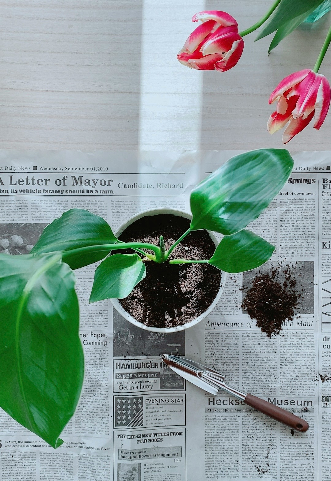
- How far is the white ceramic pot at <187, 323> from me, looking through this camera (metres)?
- 0.678 m
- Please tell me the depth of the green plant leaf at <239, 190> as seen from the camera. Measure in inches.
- 21.9 in
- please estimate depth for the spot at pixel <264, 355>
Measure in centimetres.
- 77.5 cm
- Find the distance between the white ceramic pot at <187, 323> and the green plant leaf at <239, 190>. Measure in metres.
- 0.204 m
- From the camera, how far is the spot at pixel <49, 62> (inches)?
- 29.5 in
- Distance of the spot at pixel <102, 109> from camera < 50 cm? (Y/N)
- N
